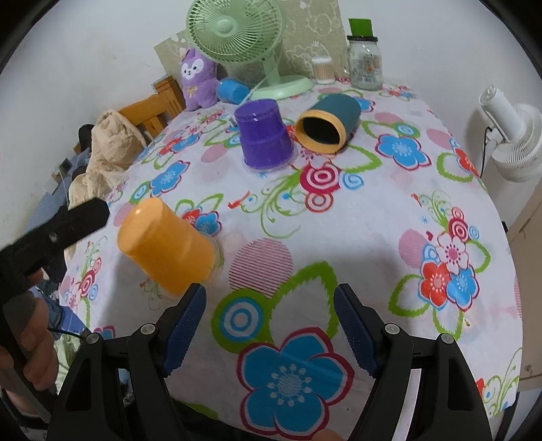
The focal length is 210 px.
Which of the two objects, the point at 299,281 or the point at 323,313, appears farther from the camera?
the point at 299,281

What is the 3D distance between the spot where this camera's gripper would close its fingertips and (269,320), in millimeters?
42

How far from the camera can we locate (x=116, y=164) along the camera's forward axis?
0.641m

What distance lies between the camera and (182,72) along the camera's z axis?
0.461m

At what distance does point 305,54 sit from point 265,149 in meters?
0.463

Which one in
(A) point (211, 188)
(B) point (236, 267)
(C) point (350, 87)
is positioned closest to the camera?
(B) point (236, 267)

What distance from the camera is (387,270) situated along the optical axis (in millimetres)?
151

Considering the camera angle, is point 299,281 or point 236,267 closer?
point 299,281

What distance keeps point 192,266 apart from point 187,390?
0.367ft

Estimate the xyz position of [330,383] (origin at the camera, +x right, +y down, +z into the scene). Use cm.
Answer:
(4.3, 10.7, 11.4)

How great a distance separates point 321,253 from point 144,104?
0.841 meters

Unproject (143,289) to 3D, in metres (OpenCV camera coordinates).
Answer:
(-0.146, 0.066, 0.202)

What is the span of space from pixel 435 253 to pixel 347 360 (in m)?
0.120

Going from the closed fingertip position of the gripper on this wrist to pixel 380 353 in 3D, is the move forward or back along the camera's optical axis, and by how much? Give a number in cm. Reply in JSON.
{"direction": "back", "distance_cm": 6.9}

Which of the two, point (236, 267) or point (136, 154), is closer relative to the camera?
point (236, 267)

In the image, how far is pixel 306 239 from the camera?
0.188m

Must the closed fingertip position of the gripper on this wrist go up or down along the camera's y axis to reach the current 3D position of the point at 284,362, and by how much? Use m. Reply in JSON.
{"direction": "down", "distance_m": 0.059}

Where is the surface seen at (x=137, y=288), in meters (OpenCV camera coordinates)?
(-0.157, 0.067, 0.206)

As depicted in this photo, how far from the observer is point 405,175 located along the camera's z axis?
0.200 meters

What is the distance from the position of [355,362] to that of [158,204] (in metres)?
0.189

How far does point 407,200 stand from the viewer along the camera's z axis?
0.595ft

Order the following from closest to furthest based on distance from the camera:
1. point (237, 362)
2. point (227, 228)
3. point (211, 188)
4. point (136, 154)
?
point (237, 362)
point (227, 228)
point (211, 188)
point (136, 154)

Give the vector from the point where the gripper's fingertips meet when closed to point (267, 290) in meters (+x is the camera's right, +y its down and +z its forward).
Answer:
(-0.003, 0.012, 0.041)

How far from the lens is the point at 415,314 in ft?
0.403

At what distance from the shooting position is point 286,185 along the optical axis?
236 mm

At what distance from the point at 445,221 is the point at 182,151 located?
446 mm

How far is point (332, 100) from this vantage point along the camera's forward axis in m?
0.237
